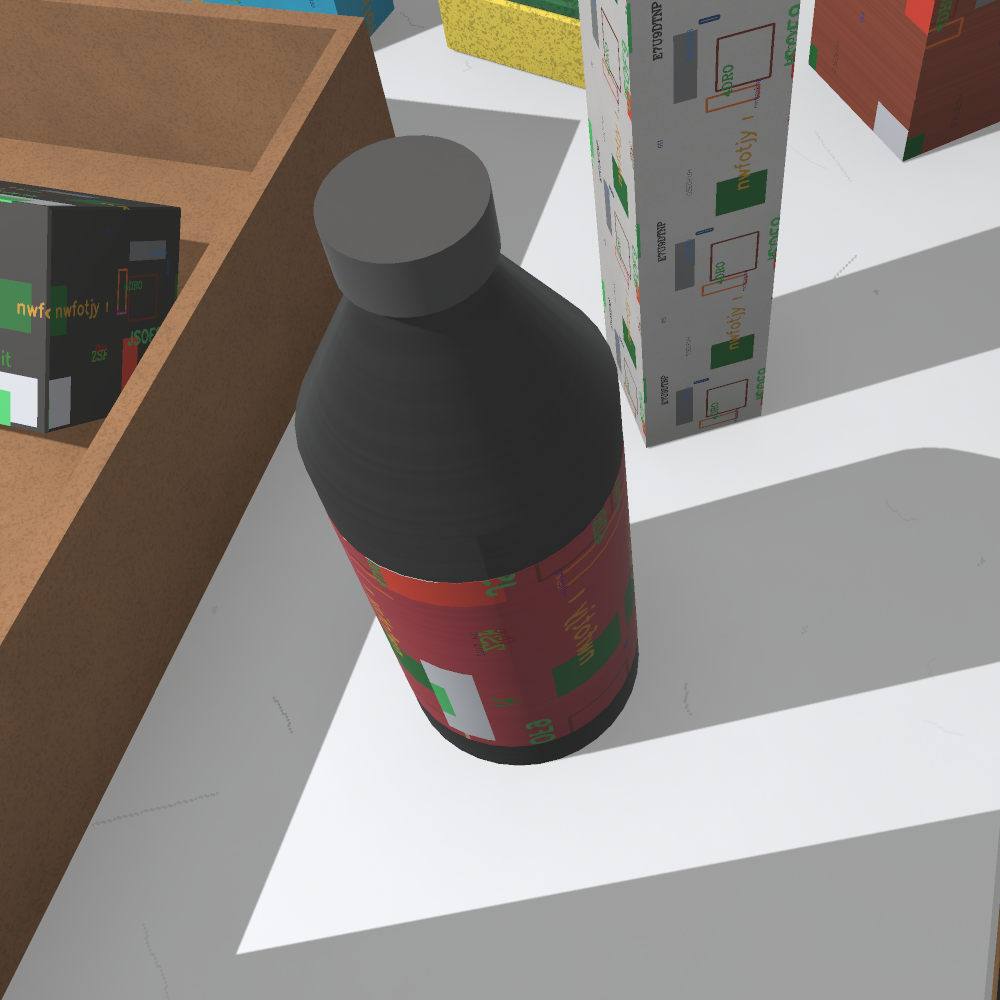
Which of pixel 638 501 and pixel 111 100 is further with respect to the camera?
pixel 111 100

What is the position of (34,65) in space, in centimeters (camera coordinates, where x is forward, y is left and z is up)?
(46.0, 18.2, 17.0)

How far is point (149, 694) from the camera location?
353 millimetres

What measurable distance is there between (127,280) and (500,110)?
0.18 meters

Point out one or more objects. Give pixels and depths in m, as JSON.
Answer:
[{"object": "bottle", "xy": [471, 458], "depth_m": 0.216}]

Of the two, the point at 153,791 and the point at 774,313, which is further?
the point at 774,313

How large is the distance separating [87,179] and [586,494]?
1.112 ft

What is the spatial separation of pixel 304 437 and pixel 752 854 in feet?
0.54

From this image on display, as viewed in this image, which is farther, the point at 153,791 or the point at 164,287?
the point at 164,287

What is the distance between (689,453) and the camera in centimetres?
37.7

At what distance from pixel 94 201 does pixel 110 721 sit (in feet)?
0.54

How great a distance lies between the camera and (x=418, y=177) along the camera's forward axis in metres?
0.20

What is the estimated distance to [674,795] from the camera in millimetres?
318

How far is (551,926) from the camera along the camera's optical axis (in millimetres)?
304

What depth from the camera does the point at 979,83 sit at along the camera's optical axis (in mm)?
415

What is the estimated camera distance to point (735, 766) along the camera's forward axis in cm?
32.0

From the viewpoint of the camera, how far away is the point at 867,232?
41.7cm

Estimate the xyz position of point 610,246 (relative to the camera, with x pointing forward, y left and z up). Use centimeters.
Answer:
(34.1, -3.2, 7.4)
